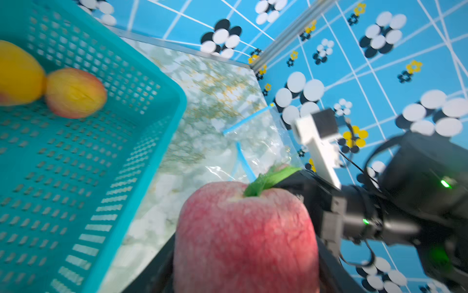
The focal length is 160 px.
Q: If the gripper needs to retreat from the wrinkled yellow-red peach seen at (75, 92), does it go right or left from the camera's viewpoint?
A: Right
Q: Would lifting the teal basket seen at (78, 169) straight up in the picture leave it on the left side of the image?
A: Yes
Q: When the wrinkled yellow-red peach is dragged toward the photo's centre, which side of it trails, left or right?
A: Left
